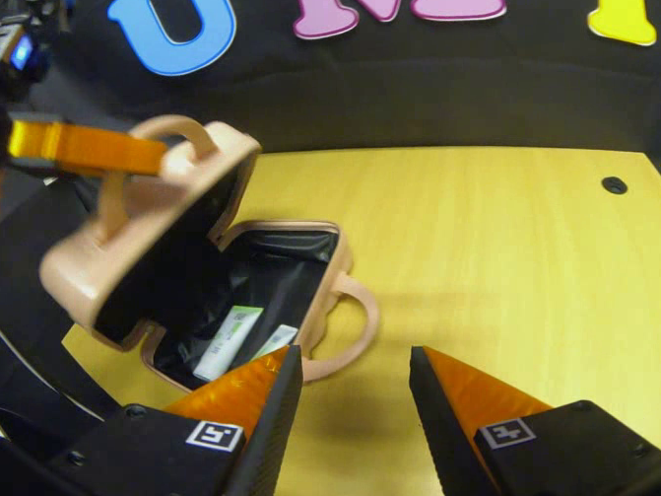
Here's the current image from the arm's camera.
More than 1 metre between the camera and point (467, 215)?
No.
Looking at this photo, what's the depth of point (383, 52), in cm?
43.2 centimetres.
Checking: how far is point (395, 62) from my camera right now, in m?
0.447 metres.
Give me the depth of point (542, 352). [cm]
29.9 centimetres.
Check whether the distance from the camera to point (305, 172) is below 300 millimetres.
No.
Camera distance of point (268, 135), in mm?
691 millimetres.
